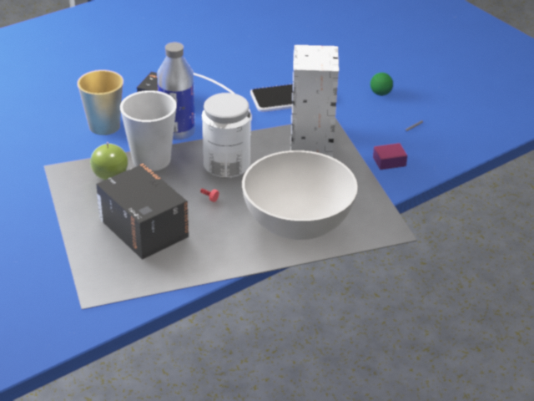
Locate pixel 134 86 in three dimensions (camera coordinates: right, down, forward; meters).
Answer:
(-0.244, -0.210, 1.934)

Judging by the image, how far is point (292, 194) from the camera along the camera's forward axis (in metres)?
1.666

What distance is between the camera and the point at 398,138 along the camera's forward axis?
1819mm

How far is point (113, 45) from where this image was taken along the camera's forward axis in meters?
2.049

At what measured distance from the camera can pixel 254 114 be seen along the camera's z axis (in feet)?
6.128

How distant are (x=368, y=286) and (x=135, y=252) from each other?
4.456ft

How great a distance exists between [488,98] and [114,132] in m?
0.682

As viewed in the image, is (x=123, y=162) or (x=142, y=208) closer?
(x=142, y=208)

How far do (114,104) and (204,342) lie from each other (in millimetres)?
1033

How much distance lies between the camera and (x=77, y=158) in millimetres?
1756

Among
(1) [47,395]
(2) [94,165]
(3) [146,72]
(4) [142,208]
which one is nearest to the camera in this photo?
(4) [142,208]

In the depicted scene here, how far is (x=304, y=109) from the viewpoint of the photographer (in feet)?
5.410

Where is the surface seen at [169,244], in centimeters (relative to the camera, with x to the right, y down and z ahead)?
(-14.6, 6.6, 157.8)

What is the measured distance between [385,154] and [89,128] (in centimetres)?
51.2

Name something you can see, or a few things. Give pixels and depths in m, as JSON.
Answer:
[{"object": "box", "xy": [143, 210], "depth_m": 1.534}, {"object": "cup", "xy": [149, 134], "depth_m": 1.671}]

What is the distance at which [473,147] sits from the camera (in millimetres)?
1801

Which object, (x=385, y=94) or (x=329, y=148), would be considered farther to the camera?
(x=385, y=94)

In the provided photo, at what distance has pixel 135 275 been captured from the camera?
5.020 ft
